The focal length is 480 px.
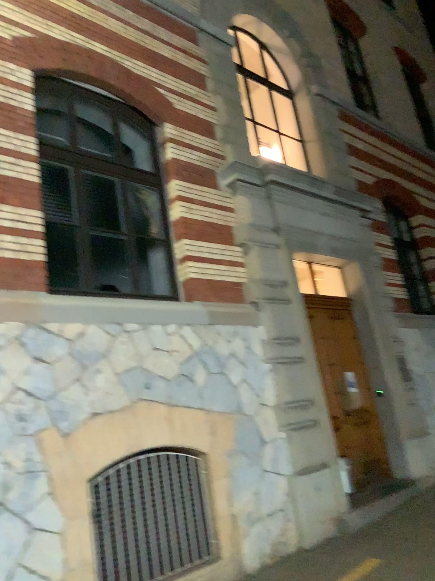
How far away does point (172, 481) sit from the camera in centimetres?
453

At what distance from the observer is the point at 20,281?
416cm

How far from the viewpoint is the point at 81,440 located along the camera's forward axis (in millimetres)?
3977

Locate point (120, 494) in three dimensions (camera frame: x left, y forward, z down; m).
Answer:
(0.83, 4.18, 1.81)

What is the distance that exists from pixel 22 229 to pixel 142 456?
2.31 meters

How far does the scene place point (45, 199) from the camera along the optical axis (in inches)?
178

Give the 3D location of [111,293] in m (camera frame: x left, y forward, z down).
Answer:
(1.04, 4.76, 0.08)

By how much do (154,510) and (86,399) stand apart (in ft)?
3.90

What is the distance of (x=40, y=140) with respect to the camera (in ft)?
15.3

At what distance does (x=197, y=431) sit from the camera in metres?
4.80

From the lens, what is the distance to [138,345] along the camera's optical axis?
4672mm

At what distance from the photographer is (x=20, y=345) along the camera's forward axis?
388 centimetres

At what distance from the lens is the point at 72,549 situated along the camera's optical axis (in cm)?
364

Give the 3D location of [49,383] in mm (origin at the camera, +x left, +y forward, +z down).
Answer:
(1360, 3949, 809)
